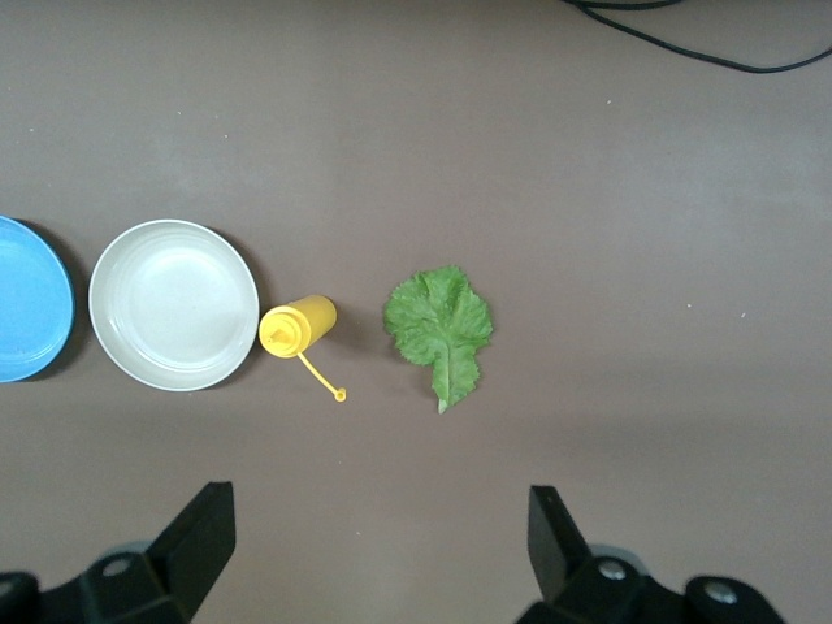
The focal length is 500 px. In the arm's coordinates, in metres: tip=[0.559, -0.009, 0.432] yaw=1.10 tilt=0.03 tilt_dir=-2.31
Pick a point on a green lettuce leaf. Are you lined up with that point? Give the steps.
Green lettuce leaf: pixel (437, 319)
Spot straight below the gripper: (418, 327)
Error right in the picture ~ 0.022 m
Error up in the picture ~ 0.010 m
Picture right, in the arm's axes = (cos(yaw), sin(yaw)) = (cos(1.10), sin(1.10)) = (0.454, 0.891)
Picture up, in the arm's axes = (-sin(yaw), cos(yaw)) = (-0.891, 0.454)
Move = error right * picture right + error up * picture up = 0.022 * (0.454, 0.891) + 0.010 * (-0.891, 0.454) = (0.001, 0.024) m
Goal = tip + move = (0.559, -0.009) + (0.001, 0.024) = (0.560, 0.015) m
Distance to move = sqrt(0.001**2 + 0.024**2) = 0.024 m
Lined up (within 0.02 m)? 0.024 >= 0.02, so no
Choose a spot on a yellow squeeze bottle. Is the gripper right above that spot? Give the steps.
Yellow squeeze bottle: pixel (293, 325)
Spot straight below the gripper: (418, 327)
Error right in the picture ~ -0.107 m
Error up in the picture ~ 0.021 m
Picture right, in the arm's axes = (cos(yaw), sin(yaw)) = (cos(1.10), sin(1.10)) = (0.454, 0.891)
Picture up, in the arm's axes = (-sin(yaw), cos(yaw)) = (-0.891, 0.454)
Move = error right * picture right + error up * picture up = -0.107 * (0.454, 0.891) + 0.021 * (-0.891, 0.454) = (-0.067, -0.086) m
Goal = tip + move = (0.559, -0.009) + (-0.067, -0.086) = (0.492, -0.095) m
Distance to move = sqrt((-0.067)**2 + (-0.086)**2) = 0.109 m
Lined up (within 0.02 m)? 0.109 >= 0.02, so no
